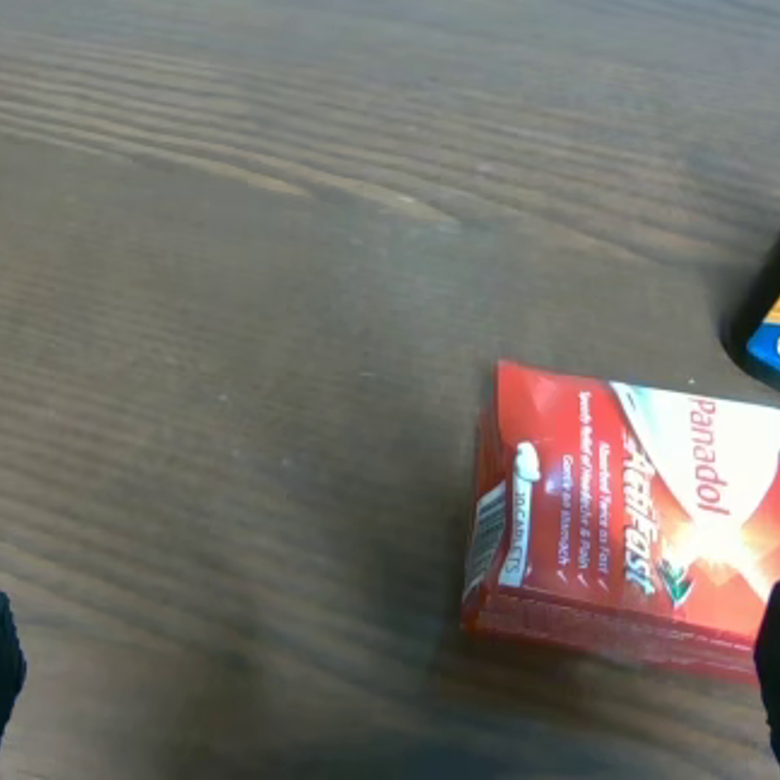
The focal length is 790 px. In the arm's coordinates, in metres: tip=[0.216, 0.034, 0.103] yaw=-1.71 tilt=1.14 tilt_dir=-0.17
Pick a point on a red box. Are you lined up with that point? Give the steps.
Red box: at (639, 538)
Where the gripper would land if lowered straight down: below the image
Error right in the image ≈ 0.073 m
Error up in the image ≈ 0.053 m
Image right, in the arm's axes = (cos(yaw), sin(yaw)) = (cos(-1.71), sin(-1.71)) = (-0.139, -0.990)
Image up, in the arm's axes = (-sin(yaw), cos(yaw)) = (0.990, -0.139)
Move = error right × image right + error up × image up = 0.073 × (-0.139, -0.990) + 0.053 × (0.990, -0.139) = (0.042, -0.080) m
Target = tip + move = (0.216, 0.034) + (0.042, -0.080) = (0.258, -0.046) m
Length of the move = √(0.042² + (-0.080)²) = 0.090 m
Lined up (within 0.02 m)? 0.090 ≥ 0.02, so no
